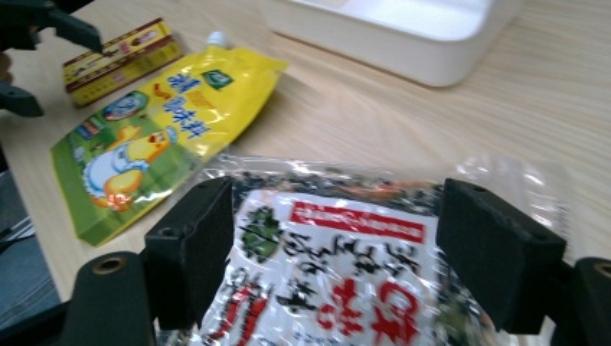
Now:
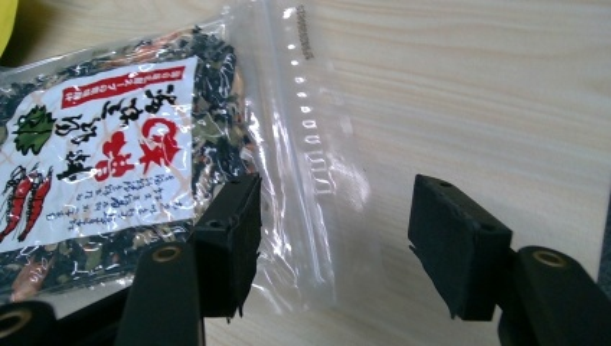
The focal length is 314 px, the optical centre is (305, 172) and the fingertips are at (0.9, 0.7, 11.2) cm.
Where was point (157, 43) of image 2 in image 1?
[396, 187]
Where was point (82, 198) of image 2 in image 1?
[301, 339]
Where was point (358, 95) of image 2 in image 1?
out of view
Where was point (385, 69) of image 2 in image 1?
out of view
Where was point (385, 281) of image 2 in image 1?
out of view
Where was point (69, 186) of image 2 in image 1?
[288, 318]
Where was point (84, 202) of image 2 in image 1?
[302, 344]
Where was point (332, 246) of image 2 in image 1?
out of view
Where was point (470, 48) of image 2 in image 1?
out of view
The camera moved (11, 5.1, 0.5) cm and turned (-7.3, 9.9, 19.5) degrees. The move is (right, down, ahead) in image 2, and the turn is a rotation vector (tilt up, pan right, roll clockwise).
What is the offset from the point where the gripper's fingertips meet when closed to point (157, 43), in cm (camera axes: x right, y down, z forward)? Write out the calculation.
In image 1: (396, 187)
Lens distortion: small
Corrected for the turn = (396, 187) rotated by (7.3, -9.9, -19.5) degrees = (334, 126)
Shift in x = 334 − 157 = 177 px
Pixels from centre = 334 − 305 = 29 px
Depth = (focal length × move right − pixels from centre × move ahead) ÷ shift = (314 × 11 − 29 × 0.5) ÷ 177 = (3454 − 14.5) ÷ 177 = 3439.5 ÷ 177 = 19.4 cm
Right of the camera = (x − centre x) × depth ÷ focal length = (157 − 305) × 19.4 ÷ 314 = -9.1 cm
Down from the camera = (y − centre y) × depth ÷ focal length = (43 − 172) × 19.4 ÷ 314 = -8.0 cm
From the fingertips = (right, down, depth) − fingertips = (-9.1, -8.0, 19.4) − (0.9, 0.7, 11.2) = (-10.0, -8.7, 8.2) cm
Would closing now pinch that exact spot? no
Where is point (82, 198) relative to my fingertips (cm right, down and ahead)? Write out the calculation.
In image 1: (301, 339)
Lens distortion: small
Corrected for the turn = (301, 339) rotated by (7.3, -9.9, -19.5) degrees = (296, 293)
Shift in x = 296 − 82 = 214 px
Pixels from centre = 296 − 305 = -9 px
Depth = (focal length × move right − pixels from centre × move ahead) ÷ shift = (314 × 11 − (-9) × 0.5) ÷ 214 = (3454 − (-4.5)) ÷ 214 = 3458.5 ÷ 214 = 16.2 cm
Right of the camera = (x − centre x) × depth ÷ focal length = (82 − 305) × 16.2 ÷ 314 = -11.5 cm
Down from the camera = (y − centre y) × depth ÷ focal length = (198 − 172) × 16.2 ÷ 314 = 1.3 cm
From the fingertips = (right, down, depth) − fingertips = (-11.5, 1.3, 16.2) − (0.9, 0.7, 11.2) = (-12.4, 0.6, 5.0) cm
Would closing now pinch that exact spot? no
